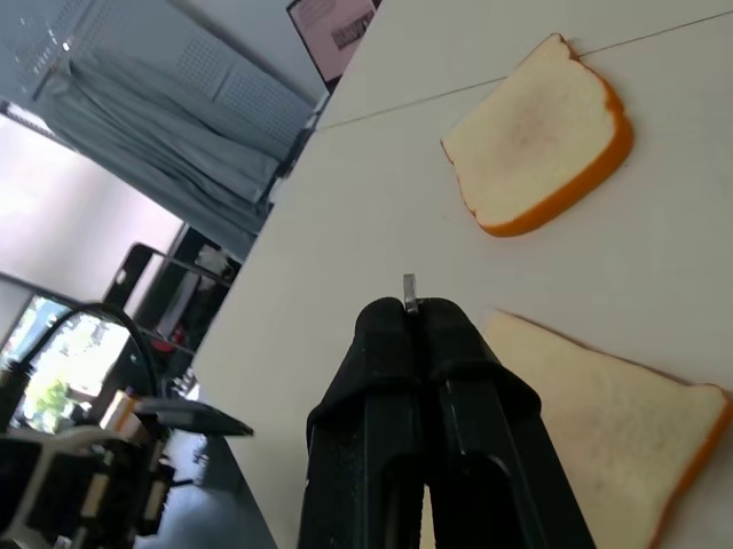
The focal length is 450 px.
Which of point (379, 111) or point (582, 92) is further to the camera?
point (379, 111)

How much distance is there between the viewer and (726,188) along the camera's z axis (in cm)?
19.6

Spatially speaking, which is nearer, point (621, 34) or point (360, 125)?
point (621, 34)

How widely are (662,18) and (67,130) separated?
1512 millimetres

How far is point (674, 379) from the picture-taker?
0.176m

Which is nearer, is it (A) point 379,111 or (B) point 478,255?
(B) point 478,255

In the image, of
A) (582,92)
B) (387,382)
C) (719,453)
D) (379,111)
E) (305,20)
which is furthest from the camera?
(305,20)

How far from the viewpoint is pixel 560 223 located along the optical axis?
25.5 centimetres

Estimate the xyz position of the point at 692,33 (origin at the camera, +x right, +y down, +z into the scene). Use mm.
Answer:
(182, -133, 244)

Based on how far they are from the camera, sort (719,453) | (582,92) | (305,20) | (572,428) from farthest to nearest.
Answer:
1. (305,20)
2. (582,92)
3. (572,428)
4. (719,453)

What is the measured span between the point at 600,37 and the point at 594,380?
0.774 ft

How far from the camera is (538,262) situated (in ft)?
0.837

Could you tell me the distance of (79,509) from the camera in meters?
0.223

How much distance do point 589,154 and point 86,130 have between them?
1.485m

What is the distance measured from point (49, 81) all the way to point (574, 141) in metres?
1.530

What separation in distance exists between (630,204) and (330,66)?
1114 millimetres

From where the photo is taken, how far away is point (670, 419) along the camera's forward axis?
0.166 meters

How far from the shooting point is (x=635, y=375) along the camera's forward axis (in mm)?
184

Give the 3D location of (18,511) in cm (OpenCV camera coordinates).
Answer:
(-16.0, 11.1, 20.9)

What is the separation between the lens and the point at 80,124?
4.339ft

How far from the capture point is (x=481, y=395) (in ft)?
0.202

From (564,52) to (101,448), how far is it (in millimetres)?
369

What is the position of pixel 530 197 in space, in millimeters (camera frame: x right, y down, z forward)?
(98, -45, 259)
